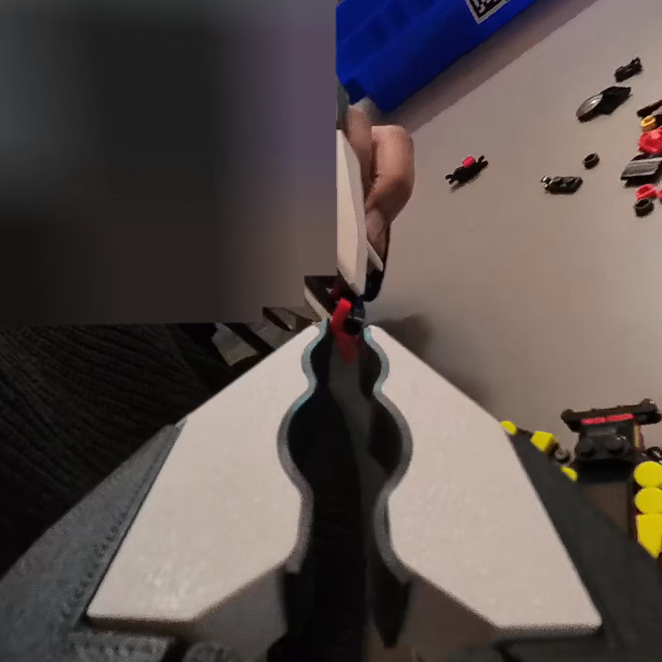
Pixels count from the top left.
greater camera distance (pixel column 549, row 156, pixel column 522, row 446): pixel column 549, row 156
closer: pixel column 520, row 29 or pixel column 57, row 615: pixel column 57, row 615
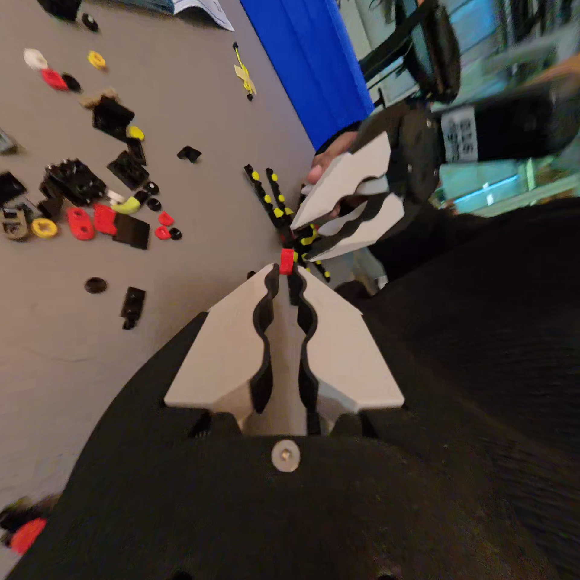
greater camera distance (pixel column 132, row 32, pixel column 149, row 411): pixel column 132, row 32
closer: pixel column 134, row 413 or pixel column 535, row 147: pixel column 134, row 413
